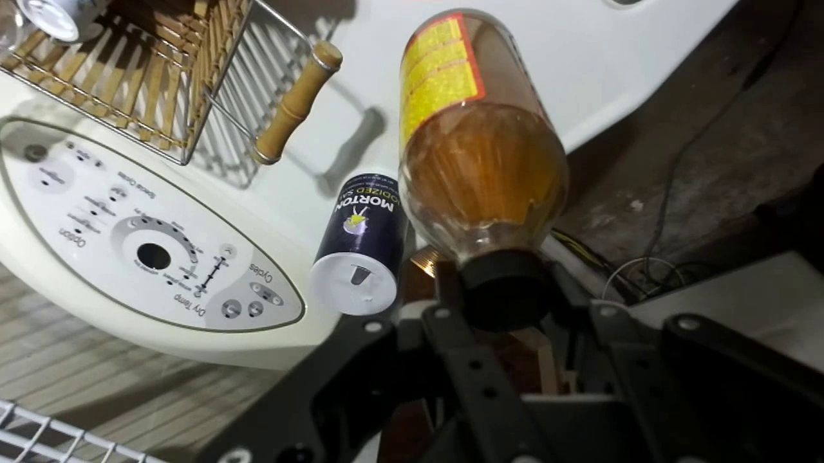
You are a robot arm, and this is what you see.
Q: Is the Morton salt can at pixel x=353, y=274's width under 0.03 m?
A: no
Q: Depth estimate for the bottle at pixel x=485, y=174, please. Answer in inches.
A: The bottle at pixel x=485, y=174 sits about 6.5 in away.
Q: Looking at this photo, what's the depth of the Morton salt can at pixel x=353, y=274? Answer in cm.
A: Roughly 43.5 cm from the viewpoint.
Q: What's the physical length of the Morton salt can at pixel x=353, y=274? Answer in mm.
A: 151 mm end to end.
